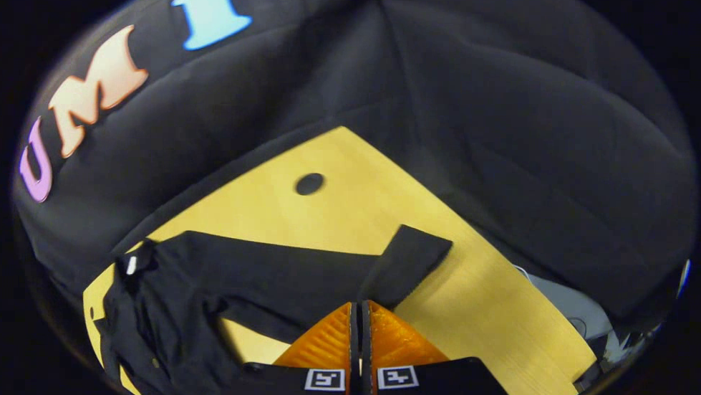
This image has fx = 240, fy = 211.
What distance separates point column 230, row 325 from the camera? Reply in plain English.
The depth is 21.5 cm.

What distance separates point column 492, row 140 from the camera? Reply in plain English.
The depth is 54.2 cm.

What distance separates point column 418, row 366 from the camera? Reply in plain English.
The depth is 6.0 cm.

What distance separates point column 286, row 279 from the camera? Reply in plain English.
The depth is 24.7 cm.

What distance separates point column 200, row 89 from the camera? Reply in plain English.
The depth is 41.5 cm.

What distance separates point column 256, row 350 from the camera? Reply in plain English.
The depth is 18.7 cm.

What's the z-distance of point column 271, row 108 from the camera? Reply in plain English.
Somewhere near 55.0 cm.

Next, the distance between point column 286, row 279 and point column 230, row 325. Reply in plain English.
Around 10.1 cm, point to point.

